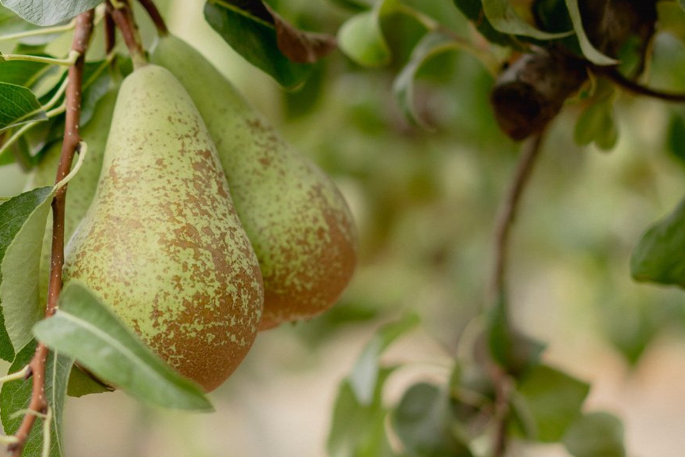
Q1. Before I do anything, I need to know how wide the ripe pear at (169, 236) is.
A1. 6.1 centimetres, roughly.

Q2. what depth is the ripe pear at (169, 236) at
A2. The ripe pear at (169, 236) sits about 43.8 centimetres away.

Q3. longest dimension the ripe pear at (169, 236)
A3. I make the ripe pear at (169, 236) about 11.2 centimetres.

